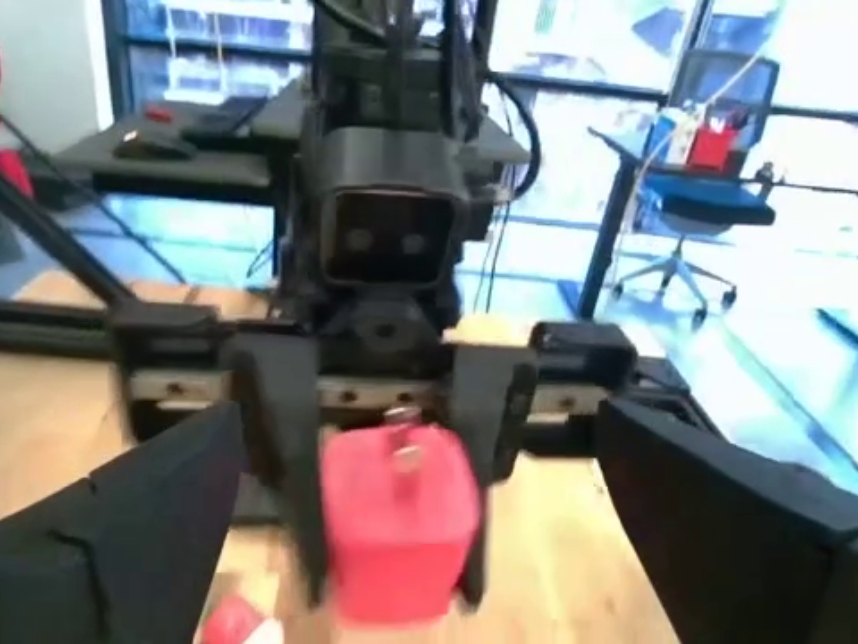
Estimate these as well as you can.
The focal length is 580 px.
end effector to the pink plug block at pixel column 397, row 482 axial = 0.6 cm
